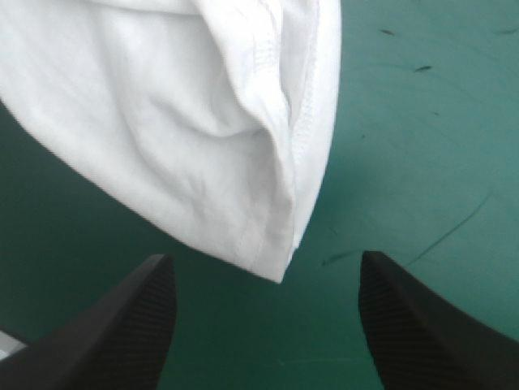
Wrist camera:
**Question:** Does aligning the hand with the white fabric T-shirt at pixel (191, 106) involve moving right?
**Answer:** No.

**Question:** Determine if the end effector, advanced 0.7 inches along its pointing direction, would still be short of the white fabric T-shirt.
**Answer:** Yes.

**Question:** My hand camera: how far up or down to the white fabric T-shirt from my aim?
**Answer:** Up 1.8 inches.

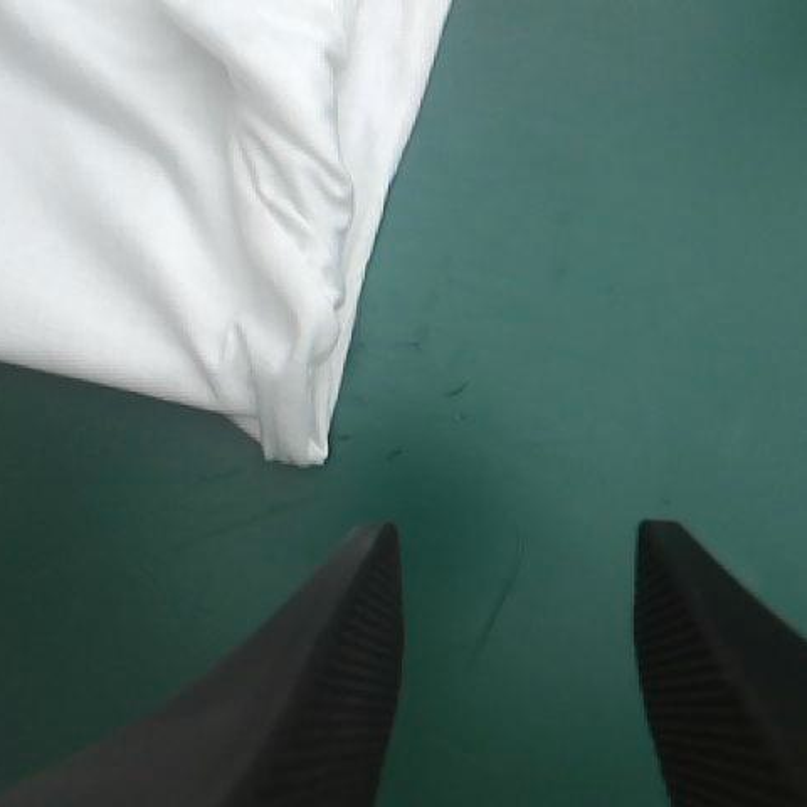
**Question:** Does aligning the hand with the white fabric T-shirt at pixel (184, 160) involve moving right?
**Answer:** No.

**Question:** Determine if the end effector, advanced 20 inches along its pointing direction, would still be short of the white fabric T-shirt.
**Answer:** No.

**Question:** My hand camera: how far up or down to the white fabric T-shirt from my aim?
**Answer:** Up 1.4 inches.

